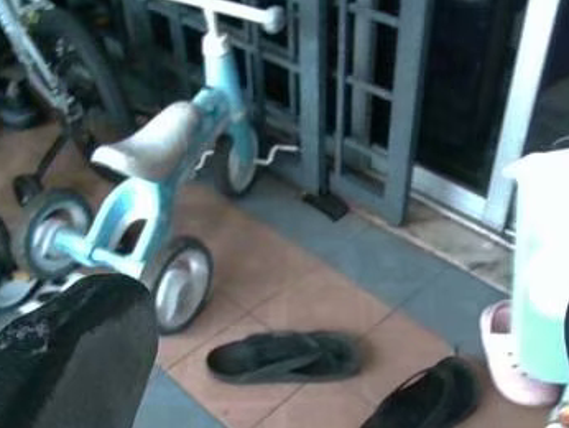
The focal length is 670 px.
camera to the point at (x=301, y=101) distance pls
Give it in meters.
1.327 m, roughly.
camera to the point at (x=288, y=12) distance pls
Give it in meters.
1.294 m, roughly.
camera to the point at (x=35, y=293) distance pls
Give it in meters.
1.261 m, roughly.
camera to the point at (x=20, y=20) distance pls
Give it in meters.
1.428 m, roughly.
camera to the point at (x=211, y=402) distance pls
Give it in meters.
1.049 m, roughly.
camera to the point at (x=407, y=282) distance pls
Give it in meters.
1.233 m, roughly.
